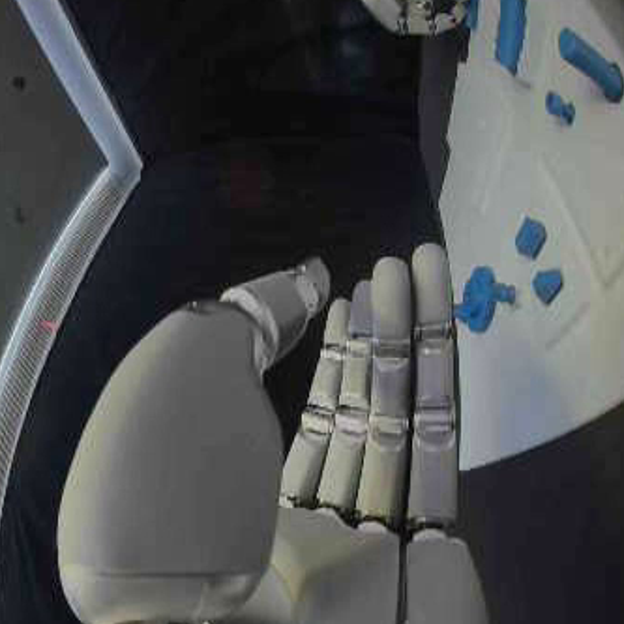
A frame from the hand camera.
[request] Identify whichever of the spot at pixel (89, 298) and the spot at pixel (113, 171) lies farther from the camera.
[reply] The spot at pixel (113, 171).
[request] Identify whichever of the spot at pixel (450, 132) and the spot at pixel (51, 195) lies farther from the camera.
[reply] The spot at pixel (51, 195).
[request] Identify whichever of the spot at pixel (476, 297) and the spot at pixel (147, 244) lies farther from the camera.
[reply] The spot at pixel (147, 244).
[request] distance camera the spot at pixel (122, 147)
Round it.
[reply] ~139 centimetres.
